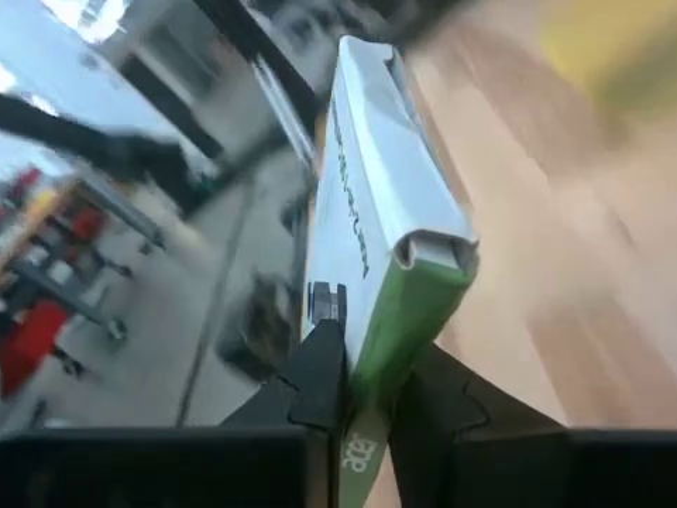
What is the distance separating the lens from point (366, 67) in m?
0.098

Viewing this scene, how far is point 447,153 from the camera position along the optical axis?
1.168 feet

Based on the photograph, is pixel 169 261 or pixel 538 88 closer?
pixel 538 88

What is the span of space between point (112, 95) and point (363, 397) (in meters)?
3.891

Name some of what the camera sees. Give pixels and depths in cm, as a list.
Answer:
- card (378, 212): 6.6 cm

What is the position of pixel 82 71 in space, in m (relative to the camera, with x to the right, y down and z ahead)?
(-1.885, -1.344, 3.270)

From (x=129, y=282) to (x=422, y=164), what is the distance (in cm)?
402.0

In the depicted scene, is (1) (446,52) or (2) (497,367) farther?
(1) (446,52)

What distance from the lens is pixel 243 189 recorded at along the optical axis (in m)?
0.668

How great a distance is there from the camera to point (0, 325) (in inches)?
103.82

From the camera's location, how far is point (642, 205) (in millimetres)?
215

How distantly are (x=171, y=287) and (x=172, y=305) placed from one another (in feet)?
0.888

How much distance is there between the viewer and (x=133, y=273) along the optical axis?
148.37 inches

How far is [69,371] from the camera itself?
3039 mm

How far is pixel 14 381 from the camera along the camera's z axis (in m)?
2.551

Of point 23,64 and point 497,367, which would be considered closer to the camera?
point 497,367

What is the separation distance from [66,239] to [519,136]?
3.757m

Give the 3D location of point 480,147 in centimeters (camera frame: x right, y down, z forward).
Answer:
(10.1, -7.6, 33.3)
